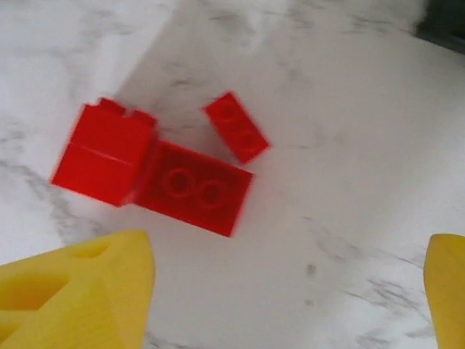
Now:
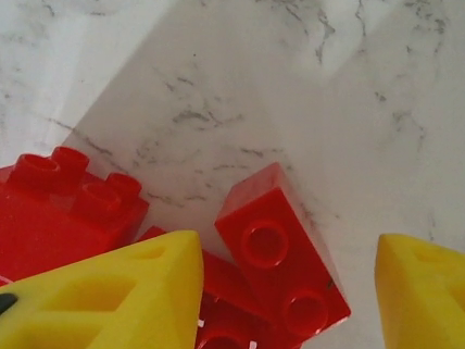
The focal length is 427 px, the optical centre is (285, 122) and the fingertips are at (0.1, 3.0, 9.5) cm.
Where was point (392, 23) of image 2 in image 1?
[282, 25]
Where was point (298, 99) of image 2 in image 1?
[237, 68]
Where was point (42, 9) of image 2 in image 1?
[93, 34]
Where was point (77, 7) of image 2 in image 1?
[113, 31]
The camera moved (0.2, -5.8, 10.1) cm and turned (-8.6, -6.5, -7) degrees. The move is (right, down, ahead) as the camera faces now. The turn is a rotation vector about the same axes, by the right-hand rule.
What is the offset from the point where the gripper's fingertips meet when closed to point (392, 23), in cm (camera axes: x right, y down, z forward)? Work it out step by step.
Match in image 1: (282, 25)
Lens distortion: small
Corrected for the turn = (282, 25) rotated by (8.6, 6.5, 7) degrees = (348, -43)
Parallax in y = -43 - 23 = -66 px
Pixels from centre = -43 - 122 = -165 px
Depth = (focal length * move down - pixels from centre * move ahead) / parallax = (427 * (-5.8) - (-165) * 10.1) / (-66) = (-2476.6 - (-1666.5)) / (-66) = -810.1 / (-66) = 12.3 cm
Right of the camera = (x - centre x) * depth / focal length = (392 - 285) * 12.3 / 427 = 3.1 cm
Down from the camera = (y - centre y) * depth / focal length = (23 - 122) * 12.3 / 427 = -2.9 cm
Offset = (right, down, depth) - fingertips = (3.1, -2.9, 12.3) - (0.1, 3.0, 9.5) = (3.0, -5.9, 2.8) cm
Would the fingertips close on that exact spot? no
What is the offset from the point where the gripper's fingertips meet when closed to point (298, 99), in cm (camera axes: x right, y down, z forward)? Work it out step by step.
Match in image 1: (237, 68)
Lens distortion: small
Corrected for the turn = (237, 68) rotated by (8.6, 6.5, 7) degrees = (296, -1)
Parallax in y = -1 - 99 = -100 px
Pixels from centre = -1 - 122 = -123 px
Depth = (focal length * move down - pixels from centre * move ahead) / parallax = (427 * (-5.8) - (-123) * 10.1) / (-100) = (-2476.6 - (-1242.3)) / (-100) = -1234.3 / (-100) = 12.3 cm
Right of the camera = (x - centre x) * depth / focal length = (298 - 285) * 12.3 / 427 = 0.4 cm
Down from the camera = (y - centre y) * depth / focal length = (99 - 122) * 12.3 / 427 = -0.7 cm
Offset = (right, down, depth) - fingertips = (0.4, -0.7, 12.3) - (0.1, 3.0, 9.5) = (0.3, -3.7, 2.8) cm
Would the fingertips close on that exact spot? no
